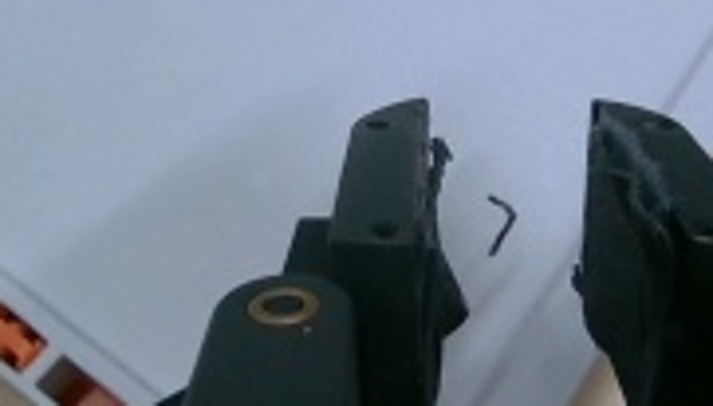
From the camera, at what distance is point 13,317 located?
0.110 meters

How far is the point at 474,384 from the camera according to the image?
112 mm

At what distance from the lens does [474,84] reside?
11.7 centimetres

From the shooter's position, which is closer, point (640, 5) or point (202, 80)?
point (202, 80)

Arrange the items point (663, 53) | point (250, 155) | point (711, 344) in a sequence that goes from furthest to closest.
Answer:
1. point (663, 53)
2. point (250, 155)
3. point (711, 344)

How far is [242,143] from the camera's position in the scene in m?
0.107

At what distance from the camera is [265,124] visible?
0.109m

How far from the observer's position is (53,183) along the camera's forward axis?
0.119 m

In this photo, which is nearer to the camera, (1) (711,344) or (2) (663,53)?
(1) (711,344)

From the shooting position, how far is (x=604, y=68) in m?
0.126

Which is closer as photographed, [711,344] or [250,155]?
[711,344]

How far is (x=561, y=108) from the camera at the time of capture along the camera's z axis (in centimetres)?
11.7

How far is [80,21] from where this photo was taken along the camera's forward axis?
4.65 inches

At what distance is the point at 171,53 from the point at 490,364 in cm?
5.8

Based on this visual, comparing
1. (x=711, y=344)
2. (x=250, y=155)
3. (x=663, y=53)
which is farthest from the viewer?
(x=663, y=53)

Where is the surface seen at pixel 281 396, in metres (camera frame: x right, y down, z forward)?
(-0.005, 0.014, 0.063)

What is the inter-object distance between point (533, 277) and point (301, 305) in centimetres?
4.9

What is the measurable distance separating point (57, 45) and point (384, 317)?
7.6 centimetres

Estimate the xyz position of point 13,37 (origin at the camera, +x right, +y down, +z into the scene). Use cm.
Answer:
(-4.9, -2.4, 12.7)

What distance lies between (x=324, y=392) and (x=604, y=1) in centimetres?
9.9

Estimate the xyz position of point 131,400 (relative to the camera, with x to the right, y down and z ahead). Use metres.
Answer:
(-0.026, 0.023, 0.105)

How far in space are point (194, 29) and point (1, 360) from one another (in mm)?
48
